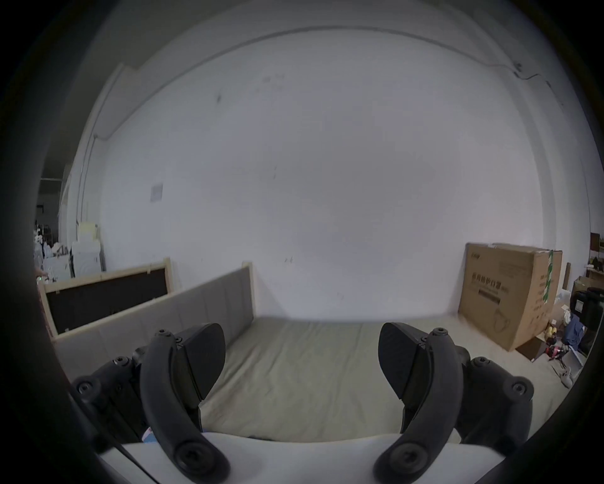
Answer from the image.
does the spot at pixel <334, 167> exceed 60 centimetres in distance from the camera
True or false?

true

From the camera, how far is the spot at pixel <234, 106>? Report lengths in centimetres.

114.0 centimetres

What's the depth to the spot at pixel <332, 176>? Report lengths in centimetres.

105.2 centimetres

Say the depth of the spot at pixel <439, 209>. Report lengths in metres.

0.930 metres

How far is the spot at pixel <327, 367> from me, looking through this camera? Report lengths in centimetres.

64.1 centimetres

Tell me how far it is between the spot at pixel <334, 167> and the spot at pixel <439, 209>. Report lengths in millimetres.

742 millimetres

